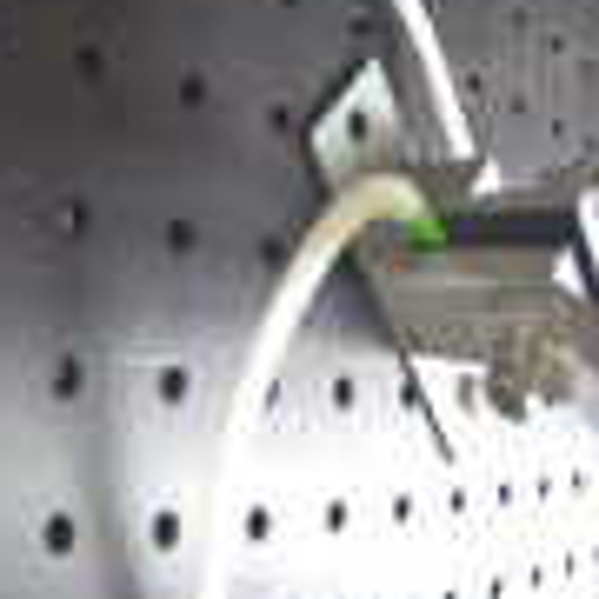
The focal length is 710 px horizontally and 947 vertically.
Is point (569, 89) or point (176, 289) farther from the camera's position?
point (569, 89)

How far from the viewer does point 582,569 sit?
259 millimetres

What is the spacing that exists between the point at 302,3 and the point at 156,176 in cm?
5.4

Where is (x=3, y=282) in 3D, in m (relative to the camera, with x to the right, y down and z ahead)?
(-0.057, -0.002, 0.129)

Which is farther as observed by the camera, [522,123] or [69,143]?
[522,123]

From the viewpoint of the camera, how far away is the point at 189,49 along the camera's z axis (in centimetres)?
15.4

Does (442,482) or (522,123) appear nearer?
(442,482)

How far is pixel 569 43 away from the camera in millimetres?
252

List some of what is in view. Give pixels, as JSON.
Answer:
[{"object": "cable", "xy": [262, 349]}]

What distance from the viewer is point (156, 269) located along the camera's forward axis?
15.0cm

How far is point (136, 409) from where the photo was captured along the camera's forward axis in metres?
0.147

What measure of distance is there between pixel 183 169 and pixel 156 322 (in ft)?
0.085

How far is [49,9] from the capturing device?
0.134 m

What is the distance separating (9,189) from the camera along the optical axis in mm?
130

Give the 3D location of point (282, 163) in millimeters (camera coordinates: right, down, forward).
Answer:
(-4, -25, 170)

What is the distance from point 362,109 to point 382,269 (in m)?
0.032

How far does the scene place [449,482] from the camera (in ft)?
0.682

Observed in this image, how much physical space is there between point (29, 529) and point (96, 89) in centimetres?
6.9
